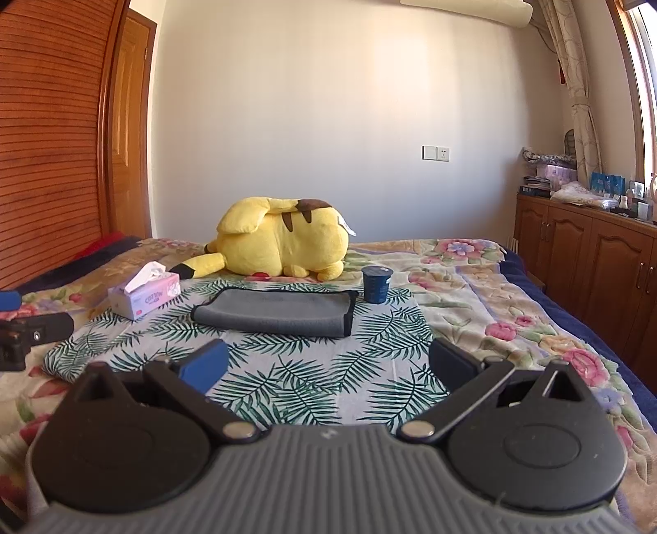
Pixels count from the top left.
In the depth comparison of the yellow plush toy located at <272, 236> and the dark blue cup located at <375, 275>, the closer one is the dark blue cup.
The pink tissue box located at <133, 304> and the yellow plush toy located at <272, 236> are 407 millimeters apart.
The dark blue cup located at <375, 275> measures 51 millimeters across.
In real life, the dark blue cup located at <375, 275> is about 76 millimeters long.
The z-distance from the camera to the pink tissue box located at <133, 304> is 485 millimeters.
